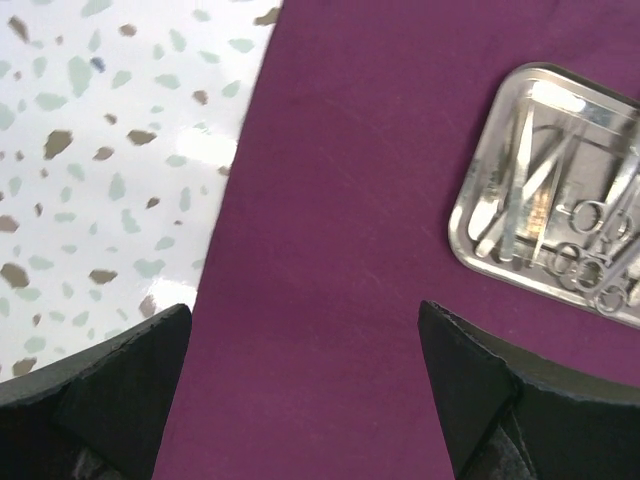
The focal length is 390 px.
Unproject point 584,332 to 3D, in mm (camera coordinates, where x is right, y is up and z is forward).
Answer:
(219, -76, 327)

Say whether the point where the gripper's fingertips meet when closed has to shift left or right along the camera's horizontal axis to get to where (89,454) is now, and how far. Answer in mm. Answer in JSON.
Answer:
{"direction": "left", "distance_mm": 42}

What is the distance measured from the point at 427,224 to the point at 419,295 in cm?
5.7

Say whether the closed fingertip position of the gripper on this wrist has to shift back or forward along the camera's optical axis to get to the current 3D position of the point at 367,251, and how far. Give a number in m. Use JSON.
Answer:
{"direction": "forward", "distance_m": 0.154}

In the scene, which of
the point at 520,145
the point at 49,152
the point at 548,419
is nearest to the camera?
the point at 548,419

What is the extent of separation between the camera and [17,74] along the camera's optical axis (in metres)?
0.266

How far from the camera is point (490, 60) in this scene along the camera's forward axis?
0.293 meters

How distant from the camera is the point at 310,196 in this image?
0.294 meters

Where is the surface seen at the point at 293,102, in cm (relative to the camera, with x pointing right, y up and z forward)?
(-2.4, 10.3, 28.4)

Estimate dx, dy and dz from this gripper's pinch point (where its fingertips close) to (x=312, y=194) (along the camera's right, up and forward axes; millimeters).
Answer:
(-2, 61, 146)

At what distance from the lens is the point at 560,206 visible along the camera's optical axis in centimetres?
31.1

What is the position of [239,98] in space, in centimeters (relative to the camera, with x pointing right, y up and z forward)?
(-6.3, 10.5, 28.1)

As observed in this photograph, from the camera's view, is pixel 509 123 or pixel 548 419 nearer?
pixel 548 419

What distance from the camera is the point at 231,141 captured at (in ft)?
0.933

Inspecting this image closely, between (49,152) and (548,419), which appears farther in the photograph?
(49,152)

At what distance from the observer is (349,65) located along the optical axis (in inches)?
11.20

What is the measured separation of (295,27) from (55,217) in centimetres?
22.1

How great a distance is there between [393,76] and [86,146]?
0.228 meters

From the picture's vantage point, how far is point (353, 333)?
0.310m

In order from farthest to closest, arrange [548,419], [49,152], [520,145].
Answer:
[520,145] → [49,152] → [548,419]

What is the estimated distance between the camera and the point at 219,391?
1.004ft

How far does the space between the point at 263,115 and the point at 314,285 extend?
132mm

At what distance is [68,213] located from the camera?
0.919 feet

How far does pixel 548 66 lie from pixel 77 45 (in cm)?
34.3

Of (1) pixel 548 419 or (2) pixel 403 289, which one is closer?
(1) pixel 548 419

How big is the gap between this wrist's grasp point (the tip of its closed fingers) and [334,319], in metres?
0.163

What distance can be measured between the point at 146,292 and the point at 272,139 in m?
0.148
